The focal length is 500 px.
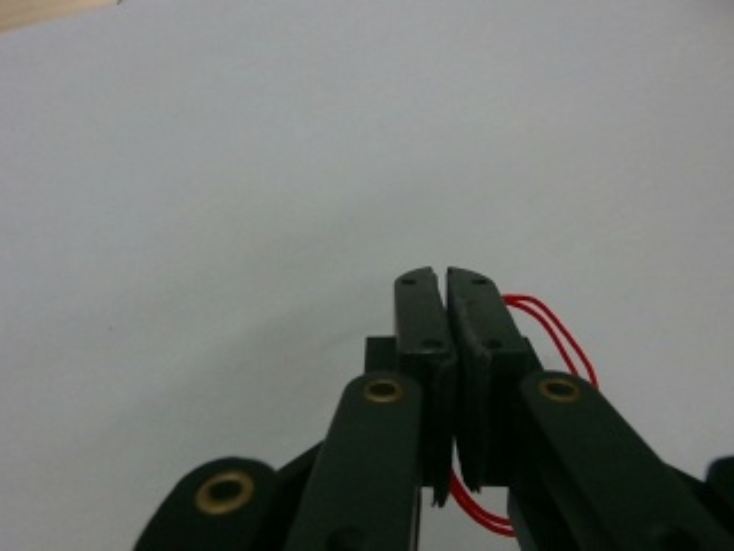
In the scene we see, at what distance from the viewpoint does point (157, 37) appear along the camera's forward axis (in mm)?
252

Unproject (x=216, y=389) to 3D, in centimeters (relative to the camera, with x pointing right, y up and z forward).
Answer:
(-4.7, -3.6, 15.9)

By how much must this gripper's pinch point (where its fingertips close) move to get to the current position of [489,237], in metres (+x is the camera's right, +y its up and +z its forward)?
(0.029, 0.022, 0.069)

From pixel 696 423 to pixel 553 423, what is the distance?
0.114 metres

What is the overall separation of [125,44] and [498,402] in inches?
10.25

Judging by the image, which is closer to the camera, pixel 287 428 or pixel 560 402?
pixel 560 402

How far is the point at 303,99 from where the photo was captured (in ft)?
0.738

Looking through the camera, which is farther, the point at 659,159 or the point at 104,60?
the point at 104,60

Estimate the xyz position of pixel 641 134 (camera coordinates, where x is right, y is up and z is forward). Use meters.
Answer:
(0.118, 0.061, 0.205)

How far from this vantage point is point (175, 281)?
0.180 meters

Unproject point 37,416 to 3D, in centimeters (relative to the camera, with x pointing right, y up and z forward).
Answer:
(-10.0, -4.3, 15.8)

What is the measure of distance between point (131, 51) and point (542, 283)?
0.221 meters

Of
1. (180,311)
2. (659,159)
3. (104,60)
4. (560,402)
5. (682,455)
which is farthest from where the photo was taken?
(104,60)

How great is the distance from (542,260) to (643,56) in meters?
0.134

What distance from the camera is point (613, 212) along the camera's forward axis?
18.5cm

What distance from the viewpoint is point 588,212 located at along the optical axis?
0.186m

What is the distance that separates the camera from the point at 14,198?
0.204 m

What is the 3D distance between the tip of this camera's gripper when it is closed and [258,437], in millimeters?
74

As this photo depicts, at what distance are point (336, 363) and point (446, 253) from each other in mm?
56

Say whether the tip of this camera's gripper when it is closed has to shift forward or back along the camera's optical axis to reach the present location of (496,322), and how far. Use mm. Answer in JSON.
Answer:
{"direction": "back", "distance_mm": 30}

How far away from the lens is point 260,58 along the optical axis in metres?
0.241

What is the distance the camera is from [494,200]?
0.190 meters

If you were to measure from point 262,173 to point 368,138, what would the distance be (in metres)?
0.046

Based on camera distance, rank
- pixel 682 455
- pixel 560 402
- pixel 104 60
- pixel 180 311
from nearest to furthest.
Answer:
1. pixel 560 402
2. pixel 682 455
3. pixel 180 311
4. pixel 104 60

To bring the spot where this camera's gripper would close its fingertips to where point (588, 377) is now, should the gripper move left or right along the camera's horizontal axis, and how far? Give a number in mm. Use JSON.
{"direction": "right", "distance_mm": 54}

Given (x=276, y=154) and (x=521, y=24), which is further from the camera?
(x=521, y=24)

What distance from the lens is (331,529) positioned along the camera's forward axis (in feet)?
0.160
